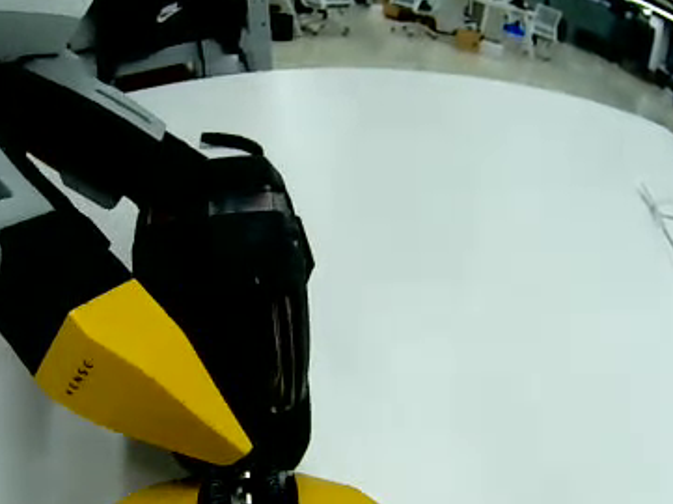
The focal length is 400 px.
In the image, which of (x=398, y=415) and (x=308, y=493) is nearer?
(x=308, y=493)

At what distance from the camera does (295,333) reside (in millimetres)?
94

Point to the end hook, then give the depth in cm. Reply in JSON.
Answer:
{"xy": [247, 495], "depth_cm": 10.3}

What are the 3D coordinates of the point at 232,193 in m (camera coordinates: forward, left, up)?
(0.100, 0.027, 0.016)

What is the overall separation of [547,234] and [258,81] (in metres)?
0.334

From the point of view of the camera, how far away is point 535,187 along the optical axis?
28.8 cm

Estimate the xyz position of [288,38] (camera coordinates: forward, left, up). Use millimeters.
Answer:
(3085, 330, 1868)

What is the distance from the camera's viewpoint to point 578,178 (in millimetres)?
319

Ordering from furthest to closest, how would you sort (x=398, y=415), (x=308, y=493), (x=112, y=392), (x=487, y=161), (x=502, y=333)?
1. (x=487, y=161)
2. (x=502, y=333)
3. (x=398, y=415)
4. (x=308, y=493)
5. (x=112, y=392)

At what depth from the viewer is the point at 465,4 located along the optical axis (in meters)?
3.157

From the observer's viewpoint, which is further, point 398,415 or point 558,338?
point 558,338

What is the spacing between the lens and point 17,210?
61 mm

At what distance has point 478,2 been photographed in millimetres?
3113

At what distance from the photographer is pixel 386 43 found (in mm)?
3098

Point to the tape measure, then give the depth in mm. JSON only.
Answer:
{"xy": [243, 282], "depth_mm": 86}

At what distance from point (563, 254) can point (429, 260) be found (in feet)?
0.340

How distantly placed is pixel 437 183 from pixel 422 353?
0.141 meters

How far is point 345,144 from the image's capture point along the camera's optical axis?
11.73 inches

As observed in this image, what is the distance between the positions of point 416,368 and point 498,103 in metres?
0.393
